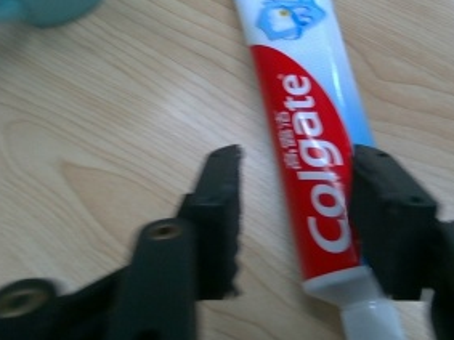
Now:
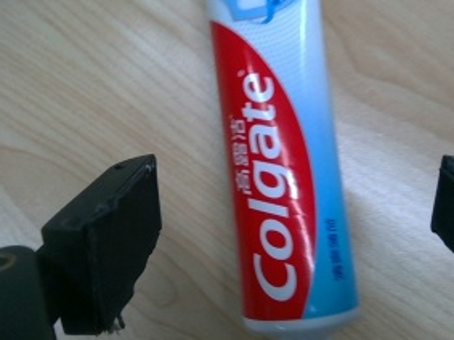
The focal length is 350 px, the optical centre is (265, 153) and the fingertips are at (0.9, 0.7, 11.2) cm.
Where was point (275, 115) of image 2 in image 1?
[313, 103]
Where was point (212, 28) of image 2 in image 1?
[252, 50]
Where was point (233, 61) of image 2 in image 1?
[272, 69]
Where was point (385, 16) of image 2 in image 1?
[397, 33]
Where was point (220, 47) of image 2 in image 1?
[260, 61]
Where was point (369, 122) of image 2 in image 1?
[396, 118]
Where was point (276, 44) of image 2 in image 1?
[308, 52]
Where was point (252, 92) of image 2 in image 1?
[292, 88]
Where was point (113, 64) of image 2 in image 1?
[170, 94]
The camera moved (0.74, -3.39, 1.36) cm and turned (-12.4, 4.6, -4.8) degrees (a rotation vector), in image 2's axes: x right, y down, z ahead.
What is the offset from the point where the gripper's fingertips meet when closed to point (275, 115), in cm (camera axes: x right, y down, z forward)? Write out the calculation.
In image 1: (313, 103)
Lens distortion: small
Without the rotation = (313, 103) rotated by (12.4, -4.6, 4.8) degrees = (294, 26)
Disparity in y = 26 - 115 = -89 px
Pixels from centre = 26 - 153 = -127 px
Depth = (focal length × move down - pixels from centre × move ahead) / disparity = (350 × (-3.39) - (-127) × 1.36) / (-89) = (-1186.5 - (-172.72)) / (-89) = -1013.78 / (-89) = 11.4 cm
Right of the camera = (x - centre x) × depth / focal length = (275 - 265) × 11.4 / 350 = 0.3 cm
Down from the camera = (y - centre y) × depth / focal length = (115 - 153) × 11.4 / 350 = -1.2 cm
Offset = (right, down, depth) - fingertips = (0.3, -1.2, 11.4) - (0.9, 0.7, 11.2) = (-0.6, -1.9, 0.2) cm
Between the fingers? maybe
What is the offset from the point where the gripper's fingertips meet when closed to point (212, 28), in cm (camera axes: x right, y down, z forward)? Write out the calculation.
In image 1: (252, 50)
Lens distortion: small
Without the rotation = (252, 50) rotated by (12.4, -4.6, 4.8) degrees = (234, -42)
Disparity in y = -42 - 28 = -70 px
Pixels from centre = -42 - 153 = -195 px
Depth = (focal length × move down - pixels from centre × move ahead) / disparity = (350 × (-3.39) - (-195) × 1.36) / (-70) = (-1186.5 - (-265.2)) / (-70) = -921.3 / (-70) = 13.2 cm
Right of the camera = (x - centre x) × depth / focal length = (212 - 265) × 13.2 / 350 = -2.0 cm
Down from the camera = (y - centre y) × depth / focal length = (28 - 153) × 13.2 / 350 = -4.7 cm
Offset = (right, down, depth) - fingertips = (-2.0, -4.7, 13.2) - (0.9, 0.7, 11.2) = (-2.9, -5.4, 2.0) cm
Between the fingers? no
